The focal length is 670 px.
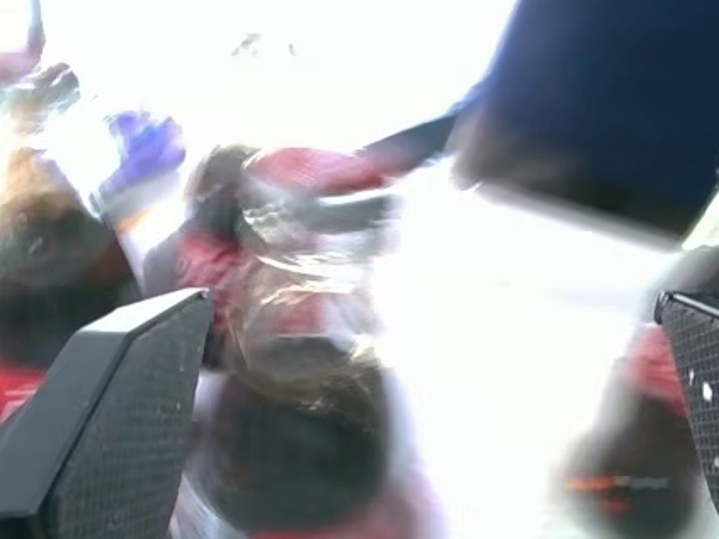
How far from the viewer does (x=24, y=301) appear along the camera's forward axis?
0.605 ft

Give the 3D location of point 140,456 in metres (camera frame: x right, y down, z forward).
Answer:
(-0.024, 0.021, 0.075)

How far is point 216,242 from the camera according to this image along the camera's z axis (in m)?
0.250

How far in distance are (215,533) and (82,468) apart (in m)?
0.102

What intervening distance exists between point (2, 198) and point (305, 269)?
0.092m

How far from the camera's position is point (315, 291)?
0.477 feet

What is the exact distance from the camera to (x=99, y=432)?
66 mm

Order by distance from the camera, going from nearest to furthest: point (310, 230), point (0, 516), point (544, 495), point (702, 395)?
point (0, 516)
point (702, 395)
point (310, 230)
point (544, 495)

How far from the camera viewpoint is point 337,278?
147mm

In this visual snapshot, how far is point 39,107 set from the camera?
16.7 cm

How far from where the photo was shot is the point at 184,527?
15.9cm

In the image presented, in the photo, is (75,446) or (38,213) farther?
(38,213)

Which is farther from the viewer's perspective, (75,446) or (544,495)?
(544,495)

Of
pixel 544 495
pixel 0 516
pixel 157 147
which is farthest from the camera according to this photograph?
pixel 157 147

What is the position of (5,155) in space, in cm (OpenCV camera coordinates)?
(-9.0, -2.9, 17.2)

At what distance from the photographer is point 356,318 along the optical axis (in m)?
0.155

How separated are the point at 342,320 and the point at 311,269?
0.015 metres

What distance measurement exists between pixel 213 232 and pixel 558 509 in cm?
20.0

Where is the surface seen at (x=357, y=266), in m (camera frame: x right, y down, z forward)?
(0.000, -0.001, 0.148)

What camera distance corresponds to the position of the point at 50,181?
177 mm

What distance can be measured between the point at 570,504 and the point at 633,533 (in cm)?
2.9

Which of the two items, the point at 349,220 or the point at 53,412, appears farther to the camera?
the point at 349,220

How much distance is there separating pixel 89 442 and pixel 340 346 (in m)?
0.091
